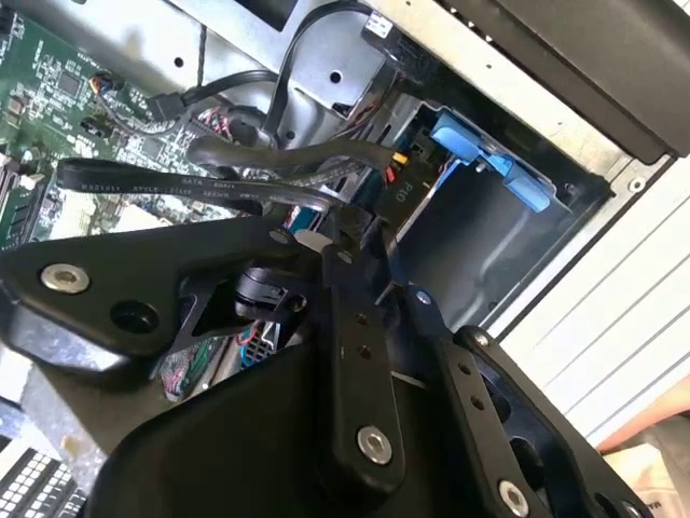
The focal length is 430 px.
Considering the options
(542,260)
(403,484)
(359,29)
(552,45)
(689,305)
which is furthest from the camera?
(689,305)

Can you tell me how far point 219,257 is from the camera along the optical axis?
9.1 centimetres

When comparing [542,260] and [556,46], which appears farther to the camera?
[542,260]

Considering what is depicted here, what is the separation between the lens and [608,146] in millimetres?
128

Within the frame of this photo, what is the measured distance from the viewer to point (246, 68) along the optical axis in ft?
0.880

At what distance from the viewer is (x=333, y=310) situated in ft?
0.299

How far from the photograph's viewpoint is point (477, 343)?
112mm

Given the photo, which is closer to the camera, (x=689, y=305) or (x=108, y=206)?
(x=108, y=206)

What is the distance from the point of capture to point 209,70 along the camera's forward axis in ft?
0.874

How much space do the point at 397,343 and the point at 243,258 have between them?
0.045m

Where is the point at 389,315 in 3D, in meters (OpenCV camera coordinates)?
(0.013, 0.016, 0.120)

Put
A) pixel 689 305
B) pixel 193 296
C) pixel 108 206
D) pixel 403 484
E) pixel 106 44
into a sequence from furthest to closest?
pixel 689 305 > pixel 108 206 > pixel 106 44 > pixel 193 296 > pixel 403 484

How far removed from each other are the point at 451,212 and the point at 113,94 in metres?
0.220

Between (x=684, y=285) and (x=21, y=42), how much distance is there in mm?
493

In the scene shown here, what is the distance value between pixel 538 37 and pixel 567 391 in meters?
0.355

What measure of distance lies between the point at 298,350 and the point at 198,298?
0.024 metres

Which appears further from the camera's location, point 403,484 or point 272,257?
point 272,257

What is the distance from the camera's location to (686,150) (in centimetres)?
12.7

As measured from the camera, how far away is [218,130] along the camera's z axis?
0.268 metres

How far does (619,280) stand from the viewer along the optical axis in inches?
13.15

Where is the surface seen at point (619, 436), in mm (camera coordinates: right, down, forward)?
(278, 180, 426)

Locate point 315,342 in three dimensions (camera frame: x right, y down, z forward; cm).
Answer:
(-0.6, 1.8, 9.0)

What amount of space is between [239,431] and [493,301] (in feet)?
0.432
